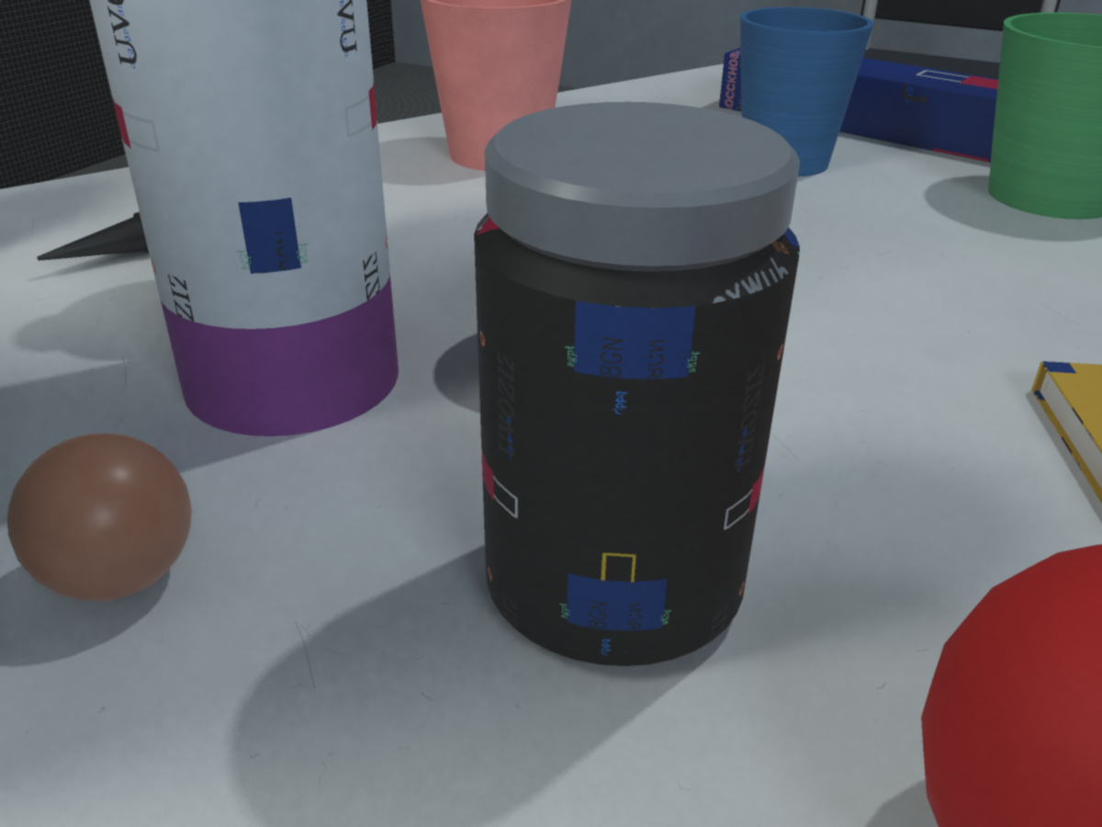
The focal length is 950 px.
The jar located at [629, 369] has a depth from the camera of 18.1 cm.
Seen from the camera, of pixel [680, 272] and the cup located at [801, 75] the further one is the cup located at [801, 75].
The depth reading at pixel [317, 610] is 24.7 cm.
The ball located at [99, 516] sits 22.5 cm from the camera.
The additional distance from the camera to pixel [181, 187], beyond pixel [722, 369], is 8.5 cm.
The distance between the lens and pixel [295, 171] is 27.1 cm.
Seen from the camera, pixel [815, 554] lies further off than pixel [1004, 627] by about 10.6 cm.
